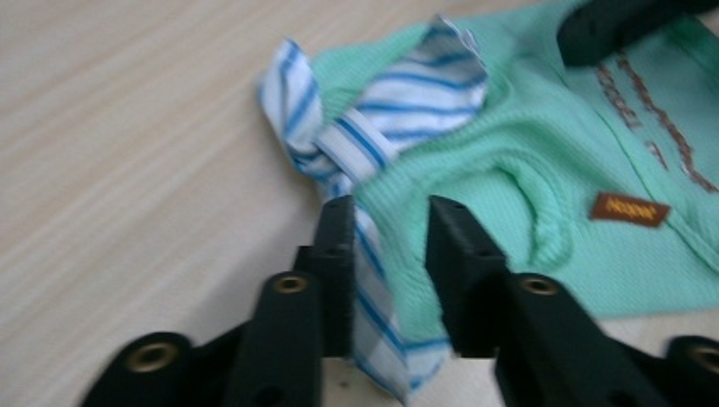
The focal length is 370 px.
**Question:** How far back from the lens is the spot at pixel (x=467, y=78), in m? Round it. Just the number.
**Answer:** 0.14

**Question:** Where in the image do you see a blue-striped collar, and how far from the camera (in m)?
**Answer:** (x=373, y=144), 0.12 metres

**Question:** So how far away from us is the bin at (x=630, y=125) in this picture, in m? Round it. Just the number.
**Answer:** no bin in view

